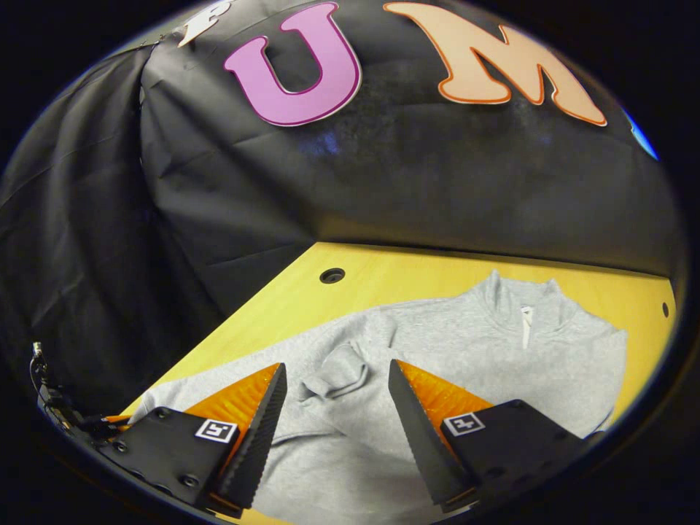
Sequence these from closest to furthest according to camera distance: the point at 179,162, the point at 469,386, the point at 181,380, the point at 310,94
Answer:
the point at 469,386, the point at 181,380, the point at 310,94, the point at 179,162

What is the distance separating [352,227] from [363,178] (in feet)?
0.41

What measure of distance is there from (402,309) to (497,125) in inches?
14.19

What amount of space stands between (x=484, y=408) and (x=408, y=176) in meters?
0.38

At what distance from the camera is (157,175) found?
0.38 meters

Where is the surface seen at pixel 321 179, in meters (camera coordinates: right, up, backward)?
(-0.052, 0.177, -0.409)

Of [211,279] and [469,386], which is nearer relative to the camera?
[469,386]

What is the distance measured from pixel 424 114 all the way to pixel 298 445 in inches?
20.49

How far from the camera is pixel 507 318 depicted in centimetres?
25.3

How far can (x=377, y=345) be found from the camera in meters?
0.28

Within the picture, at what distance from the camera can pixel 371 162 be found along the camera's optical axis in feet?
1.22

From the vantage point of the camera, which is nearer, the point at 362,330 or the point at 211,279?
the point at 362,330

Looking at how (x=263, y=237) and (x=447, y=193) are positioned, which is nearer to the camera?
(x=447, y=193)

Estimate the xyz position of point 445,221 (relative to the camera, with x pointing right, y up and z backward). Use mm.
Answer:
(169, 83, -385)

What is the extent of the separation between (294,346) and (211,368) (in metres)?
0.15

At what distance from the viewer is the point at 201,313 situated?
62.3 centimetres

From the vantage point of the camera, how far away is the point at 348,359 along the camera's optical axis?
0.26m

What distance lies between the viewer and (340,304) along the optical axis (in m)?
0.37

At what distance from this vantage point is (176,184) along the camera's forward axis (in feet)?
1.35

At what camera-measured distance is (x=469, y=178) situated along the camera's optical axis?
322 millimetres

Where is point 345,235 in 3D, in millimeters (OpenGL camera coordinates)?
(-8, 67, -502)

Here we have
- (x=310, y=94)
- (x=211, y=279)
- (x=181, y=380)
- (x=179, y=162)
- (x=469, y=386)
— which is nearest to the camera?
(x=469, y=386)

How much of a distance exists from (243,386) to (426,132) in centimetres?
41.0
